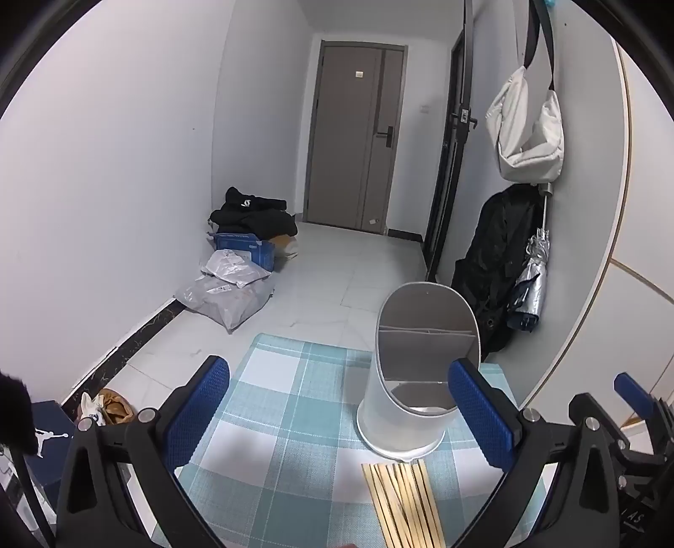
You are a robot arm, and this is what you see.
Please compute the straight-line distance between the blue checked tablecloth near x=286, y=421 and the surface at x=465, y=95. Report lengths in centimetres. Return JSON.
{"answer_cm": 116.1}
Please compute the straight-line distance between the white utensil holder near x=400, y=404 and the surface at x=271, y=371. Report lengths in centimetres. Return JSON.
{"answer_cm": 21.6}
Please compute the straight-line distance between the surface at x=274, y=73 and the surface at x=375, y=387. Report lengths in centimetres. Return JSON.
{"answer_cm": 207.1}
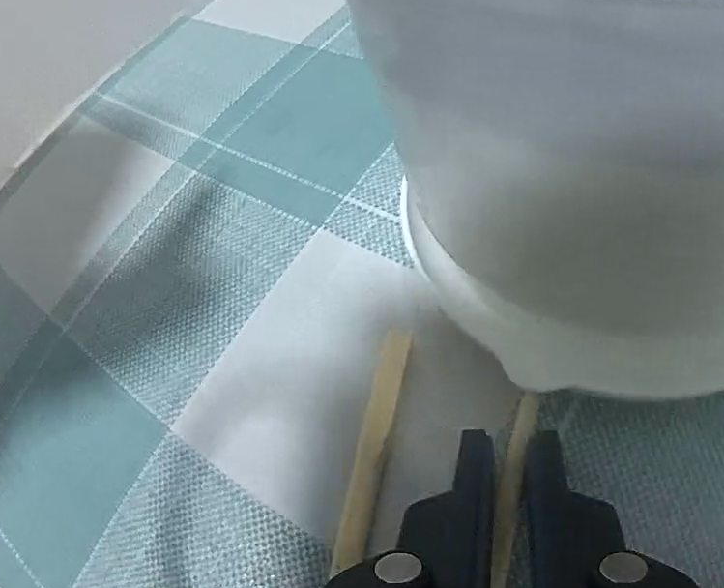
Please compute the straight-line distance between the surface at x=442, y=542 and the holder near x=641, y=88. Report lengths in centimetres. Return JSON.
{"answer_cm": 7.1}
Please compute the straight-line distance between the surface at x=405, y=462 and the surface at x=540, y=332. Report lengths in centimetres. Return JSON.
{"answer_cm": 4.2}
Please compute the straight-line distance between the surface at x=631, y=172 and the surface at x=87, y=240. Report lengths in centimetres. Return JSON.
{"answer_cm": 18.0}
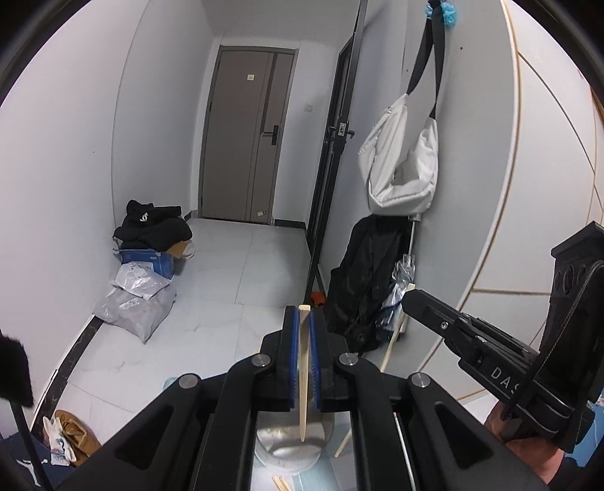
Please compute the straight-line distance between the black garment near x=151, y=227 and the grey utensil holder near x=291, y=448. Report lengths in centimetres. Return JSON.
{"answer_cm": 122.7}
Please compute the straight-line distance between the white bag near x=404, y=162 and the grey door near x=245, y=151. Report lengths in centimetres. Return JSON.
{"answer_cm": 211.5}
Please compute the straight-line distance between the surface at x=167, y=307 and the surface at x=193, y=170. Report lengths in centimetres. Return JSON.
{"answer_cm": 170.9}
